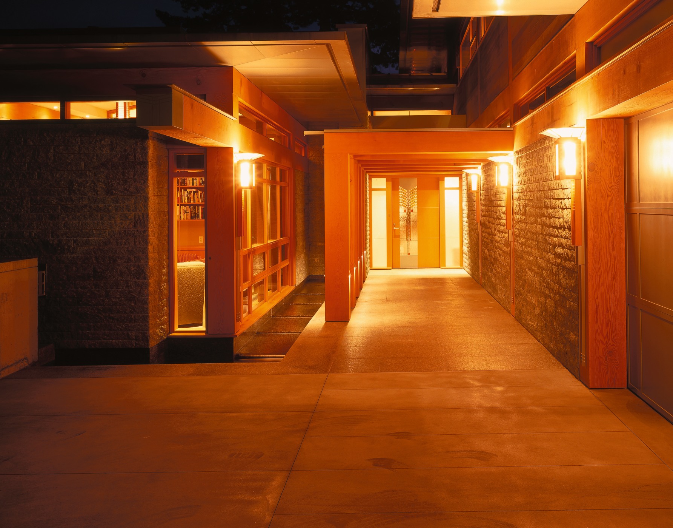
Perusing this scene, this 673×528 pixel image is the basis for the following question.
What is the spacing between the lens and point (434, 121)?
57.9ft

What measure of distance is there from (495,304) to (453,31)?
37.6 feet

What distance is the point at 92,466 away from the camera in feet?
13.3

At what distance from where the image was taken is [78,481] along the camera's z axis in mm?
3841

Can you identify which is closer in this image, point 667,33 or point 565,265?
point 667,33

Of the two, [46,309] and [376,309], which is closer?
[46,309]

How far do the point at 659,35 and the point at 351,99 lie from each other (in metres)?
7.43

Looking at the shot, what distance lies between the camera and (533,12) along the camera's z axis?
5.39 meters

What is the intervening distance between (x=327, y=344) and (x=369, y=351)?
70cm

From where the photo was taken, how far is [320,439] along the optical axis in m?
4.28

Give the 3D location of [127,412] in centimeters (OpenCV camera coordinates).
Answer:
(-181, 129, 510)

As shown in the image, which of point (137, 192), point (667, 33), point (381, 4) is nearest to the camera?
point (667, 33)

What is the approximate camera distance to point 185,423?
15.7 ft

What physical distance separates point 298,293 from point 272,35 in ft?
23.5

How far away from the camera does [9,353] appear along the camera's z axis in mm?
6556

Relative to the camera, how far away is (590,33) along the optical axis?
194 inches

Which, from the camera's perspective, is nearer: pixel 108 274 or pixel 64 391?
pixel 64 391

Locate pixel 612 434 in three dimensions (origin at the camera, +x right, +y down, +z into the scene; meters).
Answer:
(2.11, 1.30, 4.11)

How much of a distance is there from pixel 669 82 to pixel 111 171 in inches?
242

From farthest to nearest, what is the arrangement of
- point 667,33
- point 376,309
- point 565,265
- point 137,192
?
1. point 376,309
2. point 137,192
3. point 565,265
4. point 667,33

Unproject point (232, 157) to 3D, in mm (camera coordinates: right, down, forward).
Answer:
(-1396, -1448, 7501)

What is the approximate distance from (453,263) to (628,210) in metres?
11.7

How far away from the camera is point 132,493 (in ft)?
11.9
